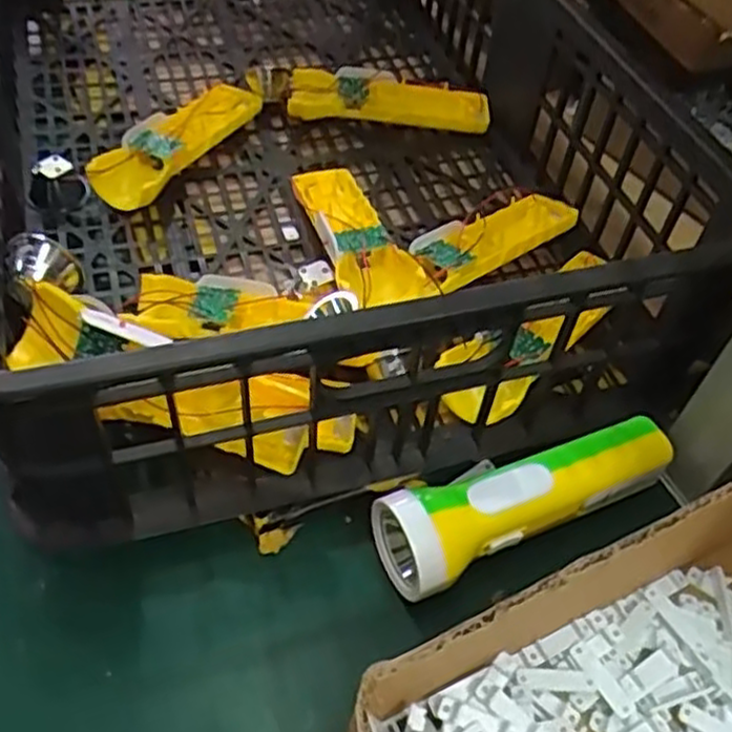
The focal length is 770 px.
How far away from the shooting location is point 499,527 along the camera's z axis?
1.276ft

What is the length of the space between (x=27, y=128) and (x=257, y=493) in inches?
14.26

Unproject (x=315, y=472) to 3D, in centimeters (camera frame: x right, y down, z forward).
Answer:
(-2.7, 5.7, 41.3)

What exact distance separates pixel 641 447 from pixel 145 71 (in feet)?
1.729

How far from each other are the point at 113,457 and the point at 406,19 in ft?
2.029

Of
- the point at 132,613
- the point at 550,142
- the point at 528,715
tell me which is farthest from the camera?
the point at 550,142

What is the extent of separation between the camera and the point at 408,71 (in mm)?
716

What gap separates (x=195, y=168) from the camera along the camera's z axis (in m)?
0.575

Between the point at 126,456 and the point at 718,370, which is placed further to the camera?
the point at 718,370

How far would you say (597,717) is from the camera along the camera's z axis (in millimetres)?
361

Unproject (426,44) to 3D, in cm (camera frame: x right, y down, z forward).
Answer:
(6.0, -31.6, 75.6)

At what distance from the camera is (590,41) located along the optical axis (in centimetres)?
50.8

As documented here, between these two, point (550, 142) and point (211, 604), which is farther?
point (550, 142)

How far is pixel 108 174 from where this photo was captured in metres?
0.532

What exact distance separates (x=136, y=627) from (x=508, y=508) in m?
0.195

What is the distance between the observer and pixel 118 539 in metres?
0.386

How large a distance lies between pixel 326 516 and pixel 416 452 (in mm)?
61

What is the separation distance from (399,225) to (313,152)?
0.111 metres

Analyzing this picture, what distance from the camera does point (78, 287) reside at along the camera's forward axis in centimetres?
43.3

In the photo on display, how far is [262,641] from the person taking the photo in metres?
0.381

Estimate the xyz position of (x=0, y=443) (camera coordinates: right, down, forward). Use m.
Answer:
(-0.154, 0.033, 0.323)

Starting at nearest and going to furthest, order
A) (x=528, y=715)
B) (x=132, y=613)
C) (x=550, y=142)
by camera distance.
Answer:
(x=528, y=715) < (x=132, y=613) < (x=550, y=142)

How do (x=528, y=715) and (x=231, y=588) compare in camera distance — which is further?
(x=231, y=588)
